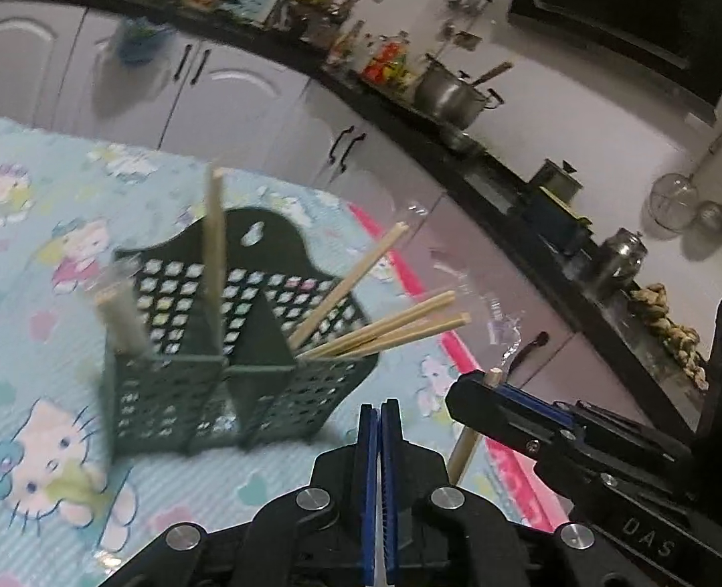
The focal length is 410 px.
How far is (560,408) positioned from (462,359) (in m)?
0.404

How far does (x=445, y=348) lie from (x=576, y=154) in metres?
0.950

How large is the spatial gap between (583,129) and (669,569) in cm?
135.2

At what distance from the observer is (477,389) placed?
149 mm

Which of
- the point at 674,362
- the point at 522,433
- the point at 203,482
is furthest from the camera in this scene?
the point at 674,362

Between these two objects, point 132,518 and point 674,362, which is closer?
point 132,518

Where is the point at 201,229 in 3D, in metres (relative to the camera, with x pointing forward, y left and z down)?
(0.236, 0.097, -0.040)

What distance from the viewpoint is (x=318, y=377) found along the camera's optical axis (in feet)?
0.894

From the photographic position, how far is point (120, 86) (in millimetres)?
1030

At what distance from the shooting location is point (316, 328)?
32.1cm

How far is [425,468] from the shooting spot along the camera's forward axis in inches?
3.54

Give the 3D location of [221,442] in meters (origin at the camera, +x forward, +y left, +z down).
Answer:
(0.281, 0.105, 0.110)

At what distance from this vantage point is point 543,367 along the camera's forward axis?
602mm

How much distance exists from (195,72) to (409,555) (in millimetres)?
1417

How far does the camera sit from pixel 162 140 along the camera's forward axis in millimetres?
1239

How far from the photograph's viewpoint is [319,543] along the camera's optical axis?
0.224 feet

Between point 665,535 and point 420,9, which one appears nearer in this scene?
point 665,535

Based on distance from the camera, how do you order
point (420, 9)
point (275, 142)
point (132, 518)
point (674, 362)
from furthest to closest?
point (420, 9)
point (275, 142)
point (674, 362)
point (132, 518)

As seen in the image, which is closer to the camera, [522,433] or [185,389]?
[522,433]

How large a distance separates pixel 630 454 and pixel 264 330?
23.3cm

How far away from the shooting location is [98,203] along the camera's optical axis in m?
0.413

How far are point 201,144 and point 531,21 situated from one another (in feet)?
4.226

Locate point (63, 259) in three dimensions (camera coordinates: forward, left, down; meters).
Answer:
(0.325, 0.290, -0.038)
